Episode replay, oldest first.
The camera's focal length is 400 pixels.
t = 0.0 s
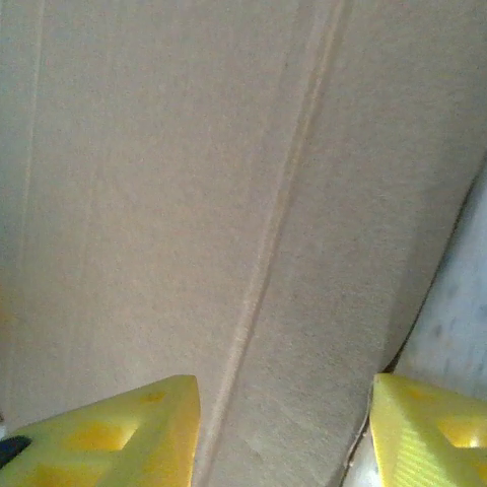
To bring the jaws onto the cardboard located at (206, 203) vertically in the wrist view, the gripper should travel 1.1 inches up.
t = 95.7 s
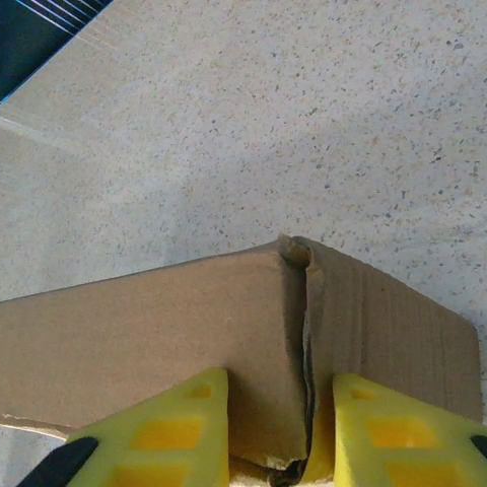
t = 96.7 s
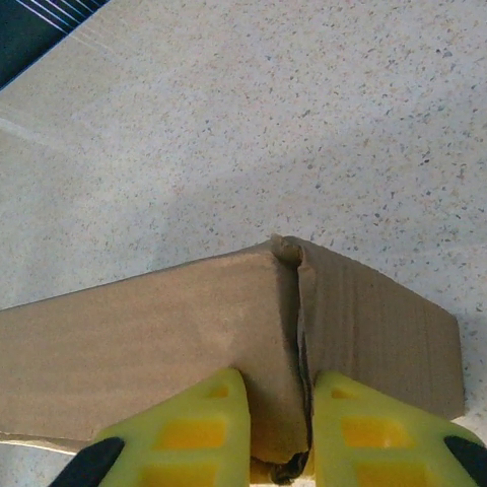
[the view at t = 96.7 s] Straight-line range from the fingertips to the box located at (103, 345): 2.5 inches.
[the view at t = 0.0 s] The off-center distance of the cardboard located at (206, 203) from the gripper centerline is 1.0 inches to the left.
